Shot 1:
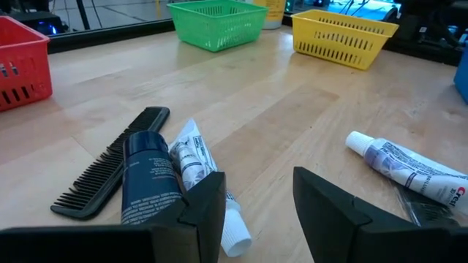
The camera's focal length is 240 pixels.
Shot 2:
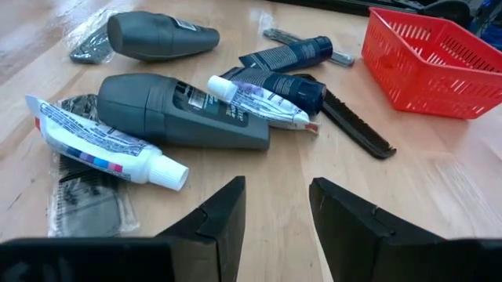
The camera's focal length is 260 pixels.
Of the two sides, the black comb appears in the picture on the right.
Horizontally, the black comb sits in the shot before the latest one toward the left.
